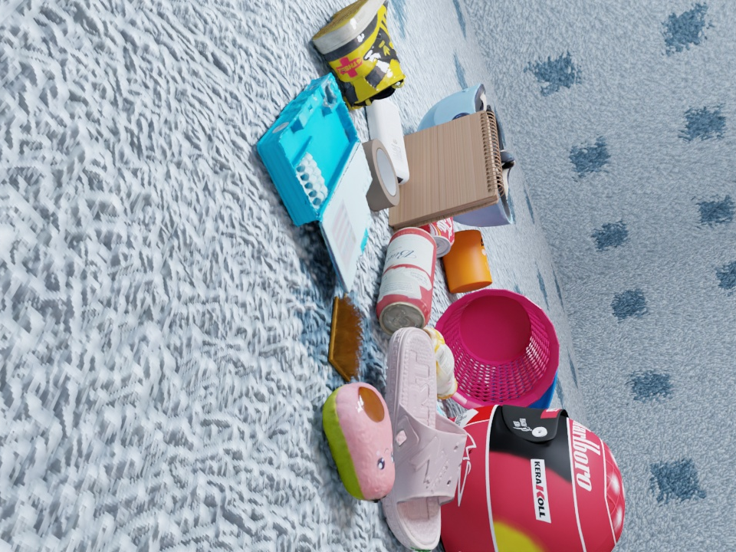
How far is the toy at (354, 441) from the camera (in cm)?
65.0
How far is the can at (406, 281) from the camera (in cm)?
89.8
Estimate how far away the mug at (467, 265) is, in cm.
126.5
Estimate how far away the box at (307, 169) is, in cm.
77.5
